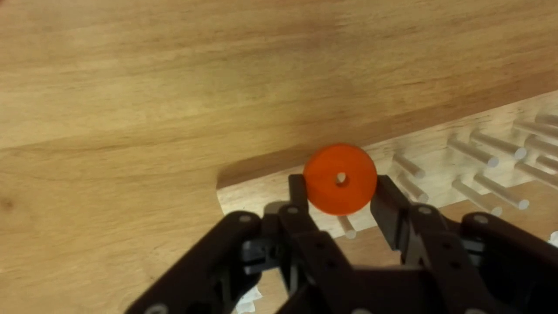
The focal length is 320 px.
The pegged wooden stand @ (436, 170) or the red-orange disk @ (341, 197), which one's closer? The red-orange disk.
Looking at this photo, what's the depth of the spot at pixel (205, 164), in millimetres? 190 mm.
Depth ordering question: the spot at pixel (184, 166) in front of the spot at pixel (466, 284) relative to the camera? (Y/N) N.
How much extra depth does the spot at pixel (358, 114) have over the spot at pixel (312, 250), in millimetres? 94 mm.
What is the depth value of the spot at pixel (145, 211), in millimetres? 196 mm.
The red-orange disk @ (341, 197) is how far from the spot at pixel (145, 211), in millimetres? 120 mm.
depth of the spot at pixel (141, 224)
Answer in millimetres. 198 mm.
